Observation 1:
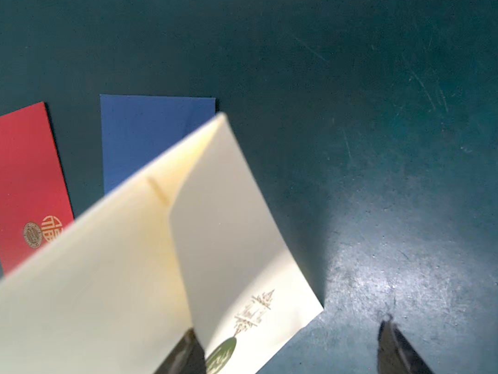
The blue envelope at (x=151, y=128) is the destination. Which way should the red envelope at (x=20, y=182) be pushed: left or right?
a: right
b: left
a
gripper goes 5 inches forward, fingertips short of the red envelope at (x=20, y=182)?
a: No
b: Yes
b
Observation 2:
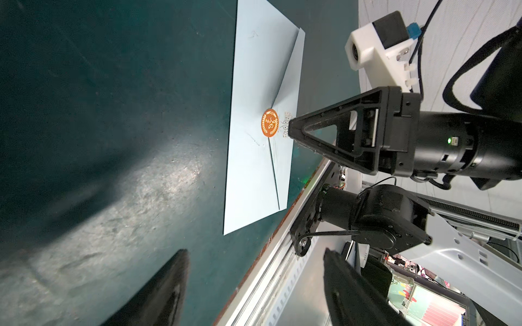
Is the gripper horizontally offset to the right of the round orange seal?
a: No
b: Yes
a
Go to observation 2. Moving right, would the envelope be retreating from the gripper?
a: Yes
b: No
a
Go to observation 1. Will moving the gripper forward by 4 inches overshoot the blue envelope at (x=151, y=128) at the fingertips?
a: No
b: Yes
a
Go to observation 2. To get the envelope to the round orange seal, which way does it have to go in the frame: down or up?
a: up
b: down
b
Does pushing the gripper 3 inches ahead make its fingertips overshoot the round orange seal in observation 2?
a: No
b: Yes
a
